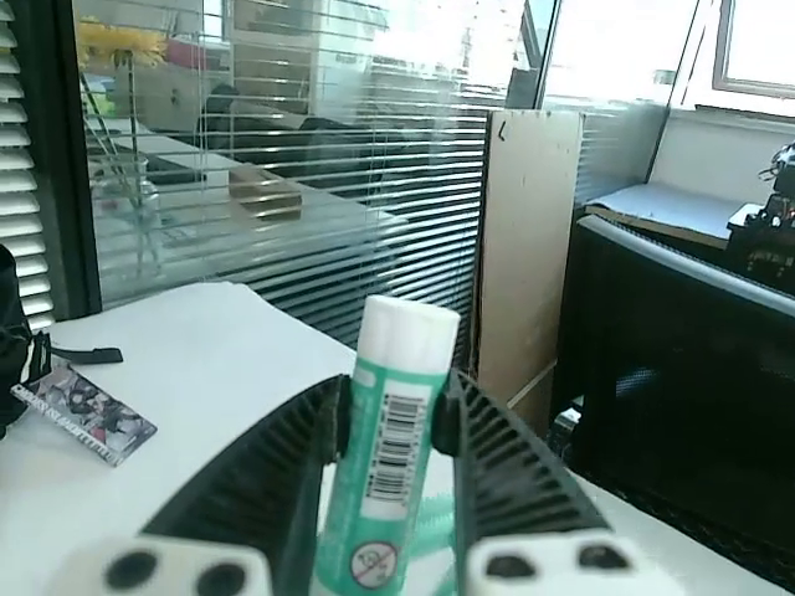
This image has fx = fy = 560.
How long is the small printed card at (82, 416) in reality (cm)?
9.7 cm.
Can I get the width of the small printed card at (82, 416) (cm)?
4.7 cm.
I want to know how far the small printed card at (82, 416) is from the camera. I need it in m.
0.444 m.
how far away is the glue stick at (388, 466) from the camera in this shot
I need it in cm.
13.0 cm.
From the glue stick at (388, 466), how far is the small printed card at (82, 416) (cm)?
40.8 cm.
